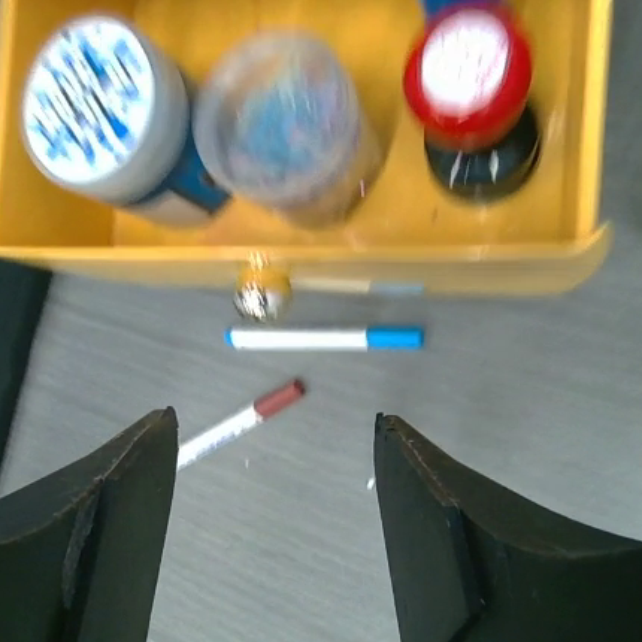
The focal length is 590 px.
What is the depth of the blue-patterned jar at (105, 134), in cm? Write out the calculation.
Actual size ~ 6.3 cm
Edge pixels: (35, 162), (189, 102)
Apparent size = sqrt((189 - 35)**2 + (162 - 102)**2) = 165 px
Distance = focal length * actual size / apparent size = 590 * 6.3 / 165 = 22.5 cm
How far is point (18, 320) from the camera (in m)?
0.43
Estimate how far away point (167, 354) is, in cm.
39.6
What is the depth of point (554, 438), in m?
0.30
